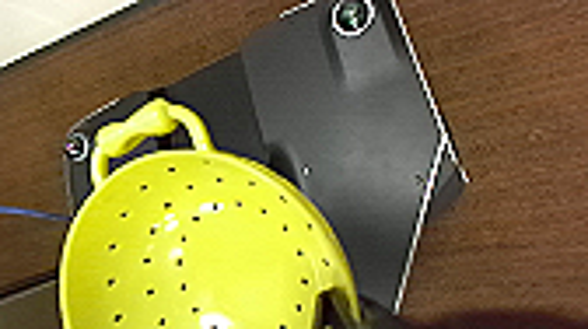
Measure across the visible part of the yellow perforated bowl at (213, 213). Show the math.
Physical size ≈ 10.2 cm
Edges: (78, 213), (316, 213)
Size in pixels = 316 - 78 = 238 px
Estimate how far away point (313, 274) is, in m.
0.14
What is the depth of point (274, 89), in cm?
46.1
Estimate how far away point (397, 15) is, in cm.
40.7
